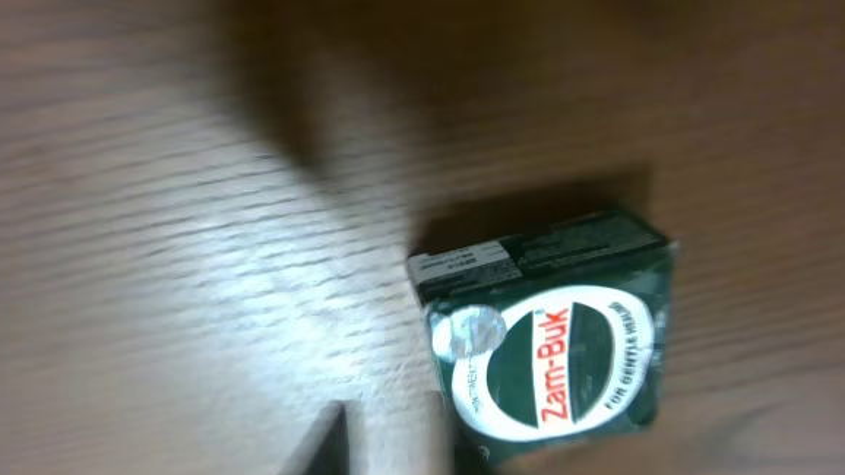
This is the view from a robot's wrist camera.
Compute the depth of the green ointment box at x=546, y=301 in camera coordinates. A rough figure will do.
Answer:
approximately 11 centimeters
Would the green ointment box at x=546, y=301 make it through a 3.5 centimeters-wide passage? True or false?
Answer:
false
